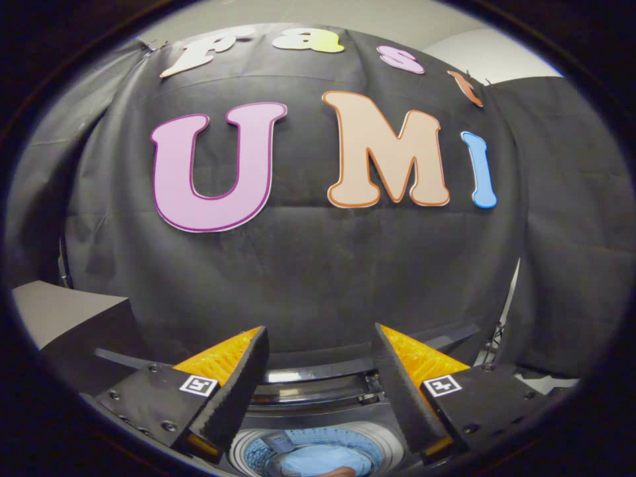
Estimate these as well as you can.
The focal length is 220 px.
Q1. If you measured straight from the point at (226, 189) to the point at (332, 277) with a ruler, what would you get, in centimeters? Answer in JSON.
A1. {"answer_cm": 28.8}

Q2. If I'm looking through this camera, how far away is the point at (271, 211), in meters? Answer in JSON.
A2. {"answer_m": 0.393}

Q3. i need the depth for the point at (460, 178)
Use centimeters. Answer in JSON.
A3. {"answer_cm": 48.5}

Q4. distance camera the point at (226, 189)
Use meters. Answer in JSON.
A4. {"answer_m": 0.376}

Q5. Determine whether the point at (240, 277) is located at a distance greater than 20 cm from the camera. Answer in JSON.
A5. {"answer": true}

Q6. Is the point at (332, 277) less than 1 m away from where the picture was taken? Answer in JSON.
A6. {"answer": true}

